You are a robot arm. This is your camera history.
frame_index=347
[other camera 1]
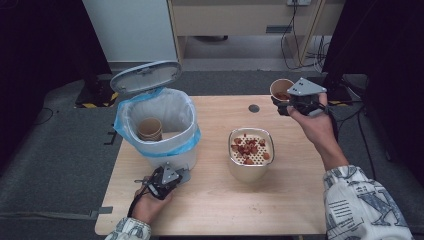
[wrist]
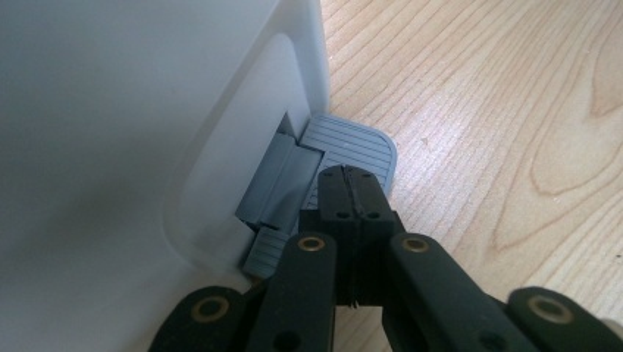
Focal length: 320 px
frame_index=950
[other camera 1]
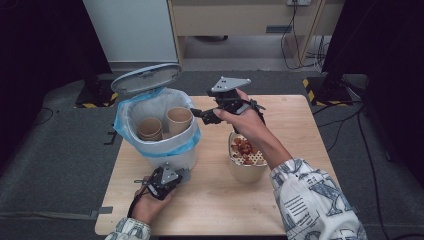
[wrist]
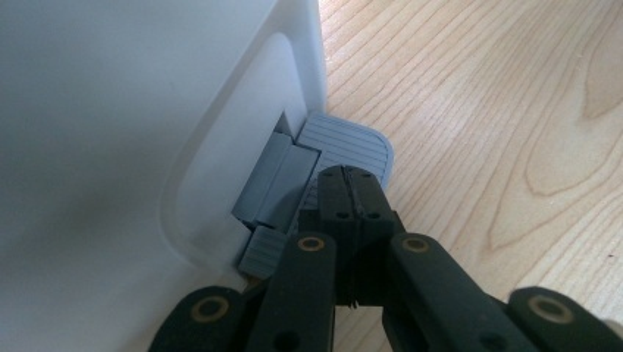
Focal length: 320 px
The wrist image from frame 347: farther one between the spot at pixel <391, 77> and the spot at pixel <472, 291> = The spot at pixel <391, 77>.
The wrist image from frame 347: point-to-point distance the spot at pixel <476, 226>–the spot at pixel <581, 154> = 5 cm.
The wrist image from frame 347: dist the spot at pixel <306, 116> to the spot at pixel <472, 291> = 9 cm.
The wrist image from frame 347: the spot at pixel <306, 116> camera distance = 12 cm.
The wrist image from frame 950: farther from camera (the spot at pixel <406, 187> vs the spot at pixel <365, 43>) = The spot at pixel <365, 43>.
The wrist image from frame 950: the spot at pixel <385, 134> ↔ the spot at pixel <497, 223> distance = 5 cm.
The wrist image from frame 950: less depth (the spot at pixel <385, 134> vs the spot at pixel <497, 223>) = The spot at pixel <497, 223>.
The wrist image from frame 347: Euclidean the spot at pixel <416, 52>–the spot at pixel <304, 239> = 12 cm.
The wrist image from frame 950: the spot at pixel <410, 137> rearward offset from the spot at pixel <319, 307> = 8 cm.
